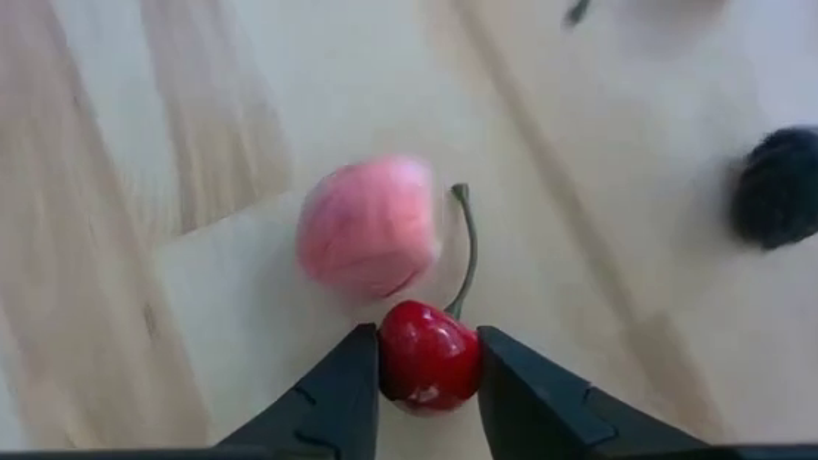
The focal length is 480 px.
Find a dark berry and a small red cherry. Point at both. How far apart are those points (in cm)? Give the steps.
Dark berry: pixel (802, 185), depth ~ 10.1 cm
Small red cherry: pixel (428, 356), depth ~ 9.2 cm
Difference across the image ~ 8.7 cm
Depth difference = 10.1 - 9.2 = 0.9 cm
Total distance = sqrt(difference across the image**2 + depth difference**2) = sqrt(8.7**2 + 0.9**2) = 8.7 cm
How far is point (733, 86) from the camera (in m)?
0.119
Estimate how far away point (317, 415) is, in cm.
6.6
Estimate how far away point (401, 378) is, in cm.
9.4
